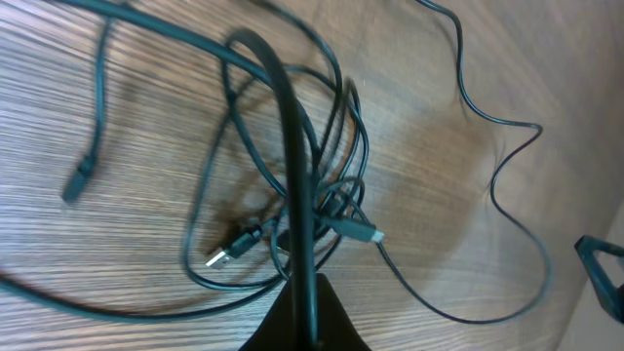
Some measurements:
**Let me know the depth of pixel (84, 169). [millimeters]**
approx. 133 mm

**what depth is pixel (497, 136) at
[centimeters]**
approx. 32 cm

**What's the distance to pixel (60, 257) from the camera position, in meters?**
approx. 0.14 m

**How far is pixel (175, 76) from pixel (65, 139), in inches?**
approx. 2 in

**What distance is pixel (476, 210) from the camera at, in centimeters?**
approx. 34 cm

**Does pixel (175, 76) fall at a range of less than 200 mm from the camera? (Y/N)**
Y

